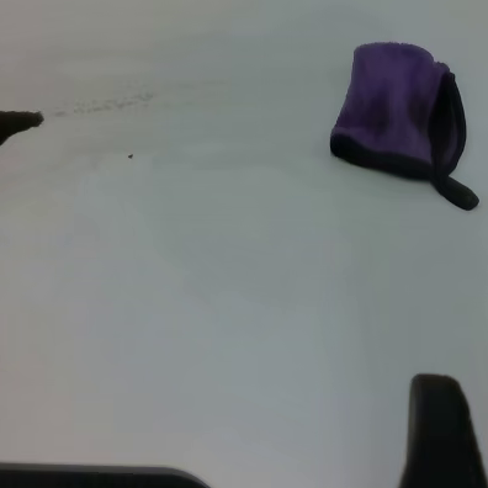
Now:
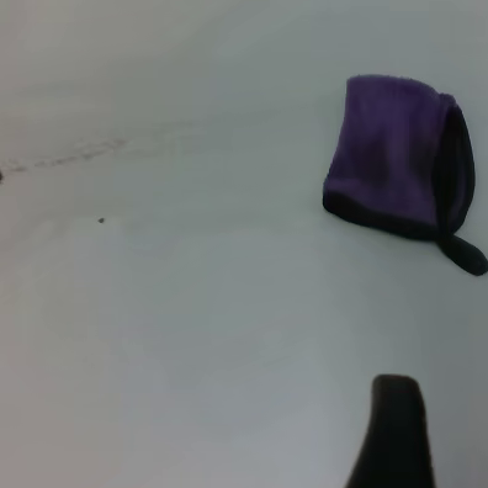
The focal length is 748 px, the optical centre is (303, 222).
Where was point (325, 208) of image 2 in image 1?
[333, 153]
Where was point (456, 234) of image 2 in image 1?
[449, 176]
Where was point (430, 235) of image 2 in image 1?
[426, 176]
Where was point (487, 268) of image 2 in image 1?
[476, 202]
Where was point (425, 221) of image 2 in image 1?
[422, 160]
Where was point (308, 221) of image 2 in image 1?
[317, 163]
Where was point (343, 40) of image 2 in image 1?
[351, 25]
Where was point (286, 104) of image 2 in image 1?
[300, 72]
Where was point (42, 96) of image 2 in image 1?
[83, 59]
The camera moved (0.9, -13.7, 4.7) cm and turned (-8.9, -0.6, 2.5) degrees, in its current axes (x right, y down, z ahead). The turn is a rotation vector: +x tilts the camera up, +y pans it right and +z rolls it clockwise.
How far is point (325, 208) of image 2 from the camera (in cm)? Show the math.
Match in image 1: (333, 153)
Lens distortion: small
Without the rotation = (333, 153) rotated by (8.9, 0.6, -2.5) degrees = (336, 32)
Shift in y = 32 − 208 = -176 px
Pixels from centre = 32 − 222 = -190 px
Depth = (focal length × move down − pixels from centre × move ahead) / shift = (748 × (-13.7) − (-190) × 4.7) / (-176) = (-10247.6 − (-893)) / (-176) = -9354.6 / (-176) = 53.2 cm
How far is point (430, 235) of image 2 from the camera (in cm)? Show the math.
Match in image 1: (426, 176)
Lens distortion: small
Without the rotation = (426, 176) rotated by (8.9, 0.6, -2.5) degrees = (432, 51)
Shift in y = 51 − 235 = -184 px
Pixels from centre = 51 − 222 = -171 px
Depth = (focal length × move down − pixels from centre × move ahead) / shift = (748 × (-13.7) − (-171) × 4.7) / (-184) = (-10247.6 − (-803.7)) / (-184) = -9443.9 / (-184) = 51.3 cm
